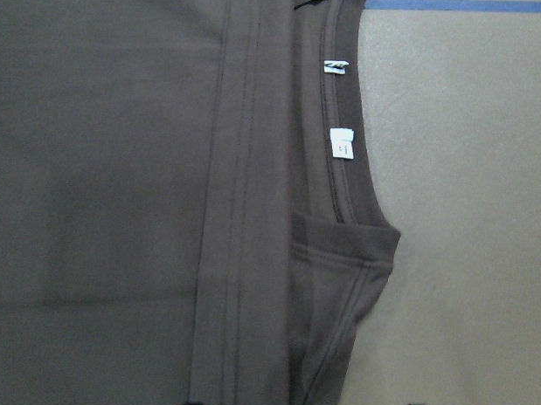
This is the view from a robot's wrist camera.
depth order the point at <57, 316> vs the point at <113, 140> - farther ... point at <113, 140>
range to the point at <183, 140> (inches) ... 9
estimated depth of the point at <211, 148> (inches) ... 9
distance from camera to the point at <455, 99> (inches) ... 10
